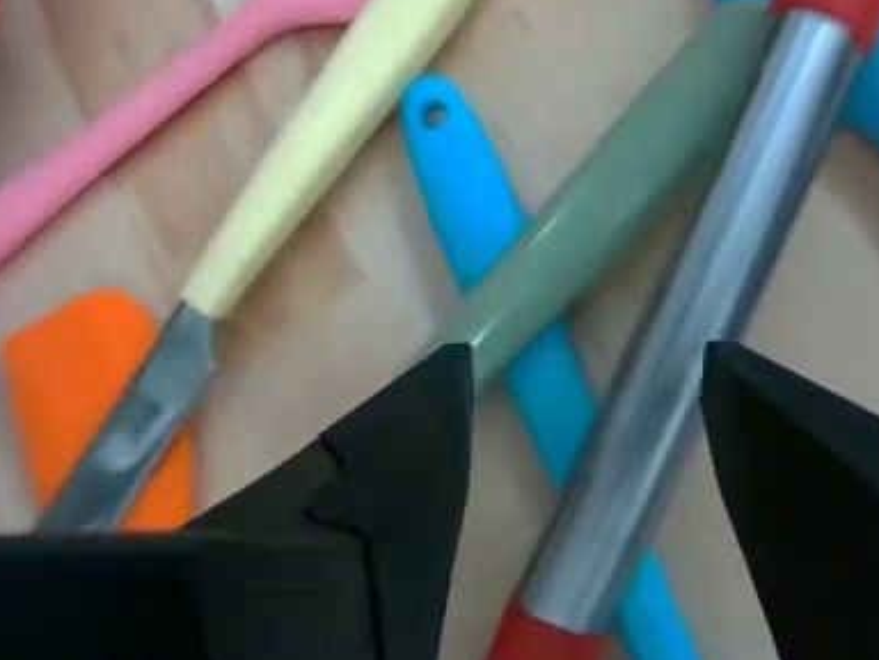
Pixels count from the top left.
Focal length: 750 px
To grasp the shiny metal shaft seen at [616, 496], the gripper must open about 1.3 centimetres.
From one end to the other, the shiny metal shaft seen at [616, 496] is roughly 10.8 centimetres.
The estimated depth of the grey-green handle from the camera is 13.7 centimetres.
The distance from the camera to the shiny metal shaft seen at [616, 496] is 12.0 centimetres.
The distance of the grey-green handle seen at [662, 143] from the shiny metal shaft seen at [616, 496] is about 6.2 centimetres.
